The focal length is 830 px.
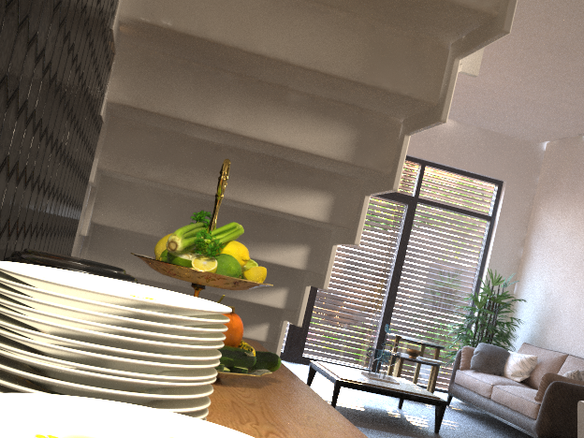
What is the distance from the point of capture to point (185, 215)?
297 cm

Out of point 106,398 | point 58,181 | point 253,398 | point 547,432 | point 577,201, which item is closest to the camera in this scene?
point 106,398

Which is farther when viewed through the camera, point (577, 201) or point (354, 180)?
point (577, 201)

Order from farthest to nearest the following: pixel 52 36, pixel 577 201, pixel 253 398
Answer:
1. pixel 577 201
2. pixel 253 398
3. pixel 52 36

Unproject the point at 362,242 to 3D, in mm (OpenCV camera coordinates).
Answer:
(916, 310, 10698)

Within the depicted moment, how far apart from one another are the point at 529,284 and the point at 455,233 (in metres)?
1.16

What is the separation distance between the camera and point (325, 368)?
306 inches

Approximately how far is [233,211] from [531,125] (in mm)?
7484

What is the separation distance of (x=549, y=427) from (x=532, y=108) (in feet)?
11.5

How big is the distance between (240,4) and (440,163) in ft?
29.1

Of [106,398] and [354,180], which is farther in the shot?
[354,180]

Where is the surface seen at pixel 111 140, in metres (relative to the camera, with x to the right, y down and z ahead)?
(-0.57, -0.25, 2.64)

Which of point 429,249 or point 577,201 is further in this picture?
point 429,249

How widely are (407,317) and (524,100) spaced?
11.2ft

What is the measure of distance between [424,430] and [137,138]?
5.32 m

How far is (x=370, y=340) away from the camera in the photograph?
10.7 metres

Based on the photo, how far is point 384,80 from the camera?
7.21ft

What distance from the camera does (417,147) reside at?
10.7 meters

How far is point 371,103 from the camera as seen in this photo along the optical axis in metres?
2.39

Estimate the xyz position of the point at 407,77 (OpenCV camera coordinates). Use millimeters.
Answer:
(308, -376, 2211)

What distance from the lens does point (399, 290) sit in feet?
35.4

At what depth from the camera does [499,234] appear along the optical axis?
35.6ft

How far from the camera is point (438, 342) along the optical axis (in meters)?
10.9
